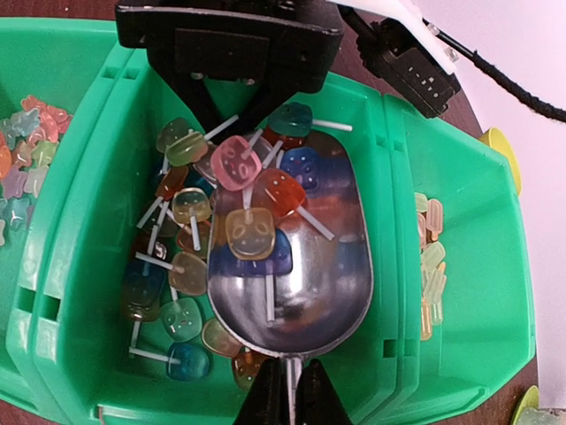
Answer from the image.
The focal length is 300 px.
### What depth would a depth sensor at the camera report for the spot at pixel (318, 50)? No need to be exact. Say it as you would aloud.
Eight centimetres.

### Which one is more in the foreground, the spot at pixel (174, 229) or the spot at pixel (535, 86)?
The spot at pixel (174, 229).

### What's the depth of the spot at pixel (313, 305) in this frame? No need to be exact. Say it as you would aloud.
Ten centimetres.

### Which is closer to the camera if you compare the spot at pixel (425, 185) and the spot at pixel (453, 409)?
The spot at pixel (453, 409).

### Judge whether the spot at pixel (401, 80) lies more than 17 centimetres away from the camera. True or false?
False.

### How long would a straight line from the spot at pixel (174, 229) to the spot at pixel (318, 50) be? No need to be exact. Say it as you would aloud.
Eleven centimetres.

